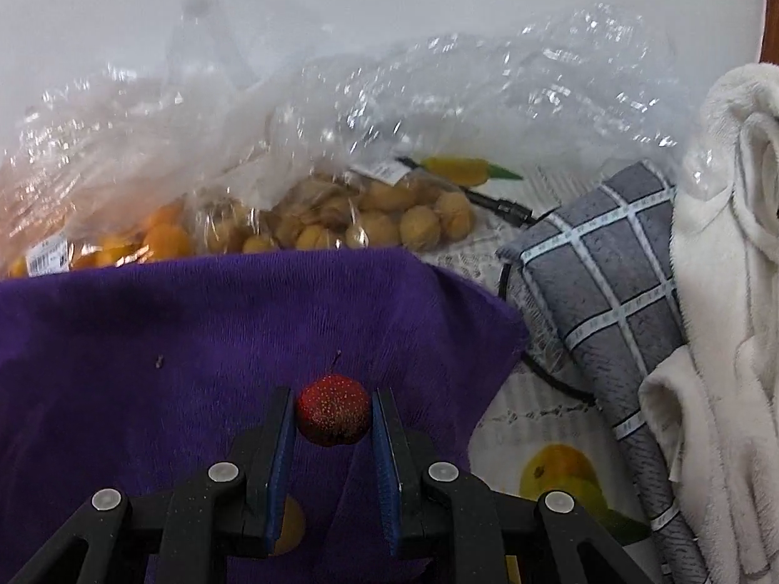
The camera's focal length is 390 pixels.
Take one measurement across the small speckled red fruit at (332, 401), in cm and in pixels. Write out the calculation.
Real size ≈ 2.2 cm
Edge pixels: (329, 375), (337, 445)
Apparent size = √((337 − 329)² + (445 − 375)²) = 70 px
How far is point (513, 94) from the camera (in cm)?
12.1
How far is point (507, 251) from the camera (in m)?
0.171
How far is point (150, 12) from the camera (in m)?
0.163
